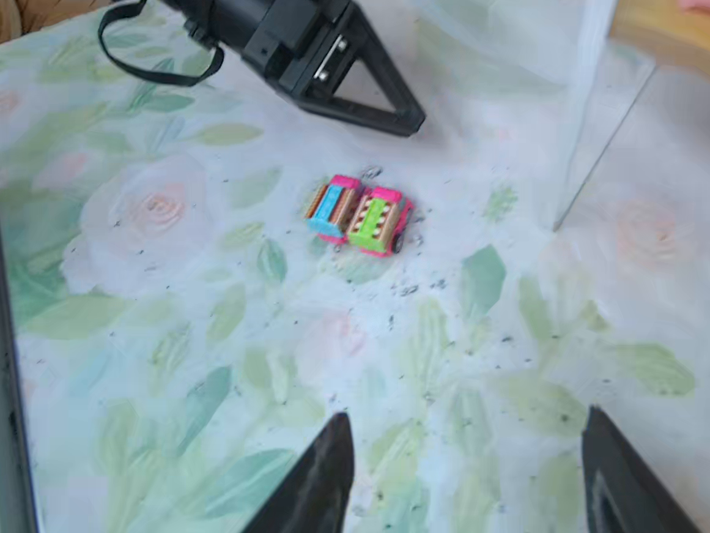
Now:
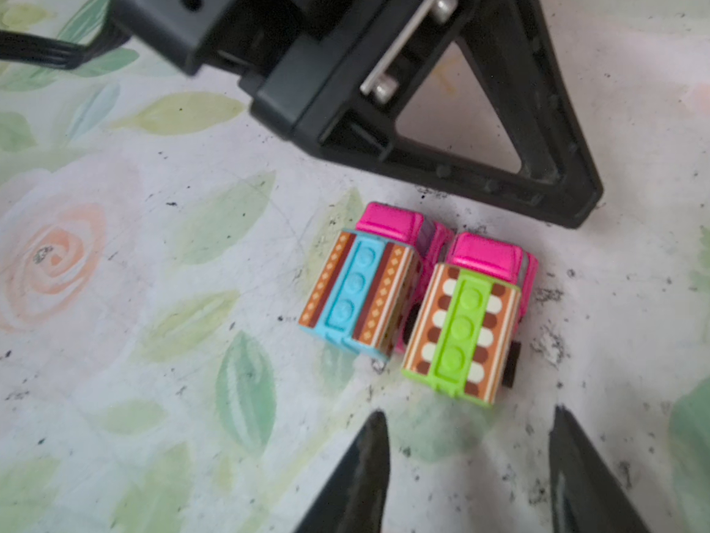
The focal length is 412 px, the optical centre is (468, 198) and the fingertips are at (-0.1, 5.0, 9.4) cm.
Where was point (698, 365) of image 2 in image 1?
[479, 243]
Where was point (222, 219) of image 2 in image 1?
[254, 188]
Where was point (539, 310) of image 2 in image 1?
[413, 225]
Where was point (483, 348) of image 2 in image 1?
[380, 223]
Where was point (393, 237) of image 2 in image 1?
[346, 185]
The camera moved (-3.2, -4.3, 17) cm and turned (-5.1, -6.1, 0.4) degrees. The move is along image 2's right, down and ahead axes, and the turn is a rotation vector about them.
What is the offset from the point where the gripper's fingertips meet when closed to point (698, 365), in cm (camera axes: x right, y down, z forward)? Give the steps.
Same point in image 1: (479, 243)
Lens distortion: small
Corrected for the turn = (479, 243) rotated by (5.1, 6.1, -0.4) degrees = (523, 206)
Shift in x = 523 − 698 = -175 px
Pixels from centre = 523 − 468 = 55 px
Depth = (focal length × move right − pixels from centre × move ahead) ÷ shift = (412 × (-3.2) − 55 × 17) ÷ (-175) = (-1318.4 − 935) ÷ (-175) = -2253.4 ÷ (-175) = 12.9 cm
Right of the camera ≈ 7.2 cm
Down from the camera ≈ 4.9 cm
From the fingertips = (right, down, depth) − fingertips = (7.2, 4.9, 12.9) − (-0.1, 5.0, 9.4) = (7.3, -0.1, 3.5) cm
Is that point where the fingertips would close? no
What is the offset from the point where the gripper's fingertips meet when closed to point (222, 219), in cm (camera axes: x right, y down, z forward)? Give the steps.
Same point in image 1: (254, 188)
Lens distortion: small
Corrected for the turn = (254, 188) rotated by (5.1, 6.1, -0.4) degrees = (306, 154)
Shift in x = 306 − 222 = 84 px
Pixels from centre = 306 − 468 = -162 px
Depth = (focal length × move right − pixels from centre × move ahead) ÷ shift = (412 × (-3.2) − (-162) × 17) ÷ 84 = (-1318.4 − (-2754)) ÷ 84 = 1435.6 ÷ 84 = 17.1 cm
Right of the camera = (x − centre x) × depth ÷ focal length = (222 − 468) × 17.1 ÷ 412 = -10.2 cm
Down from the camera = (y − centre y) × depth ÷ focal length = (219 − 198) × 17.1 ÷ 412 = 0.9 cm
From the fingertips = (right, down, depth) − fingertips = (-10.2, 0.9, 17.1) − (-0.1, 5.0, 9.4) = (-10.1, -4.1, 7.7) cm
Is that point where the fingertips would close? no
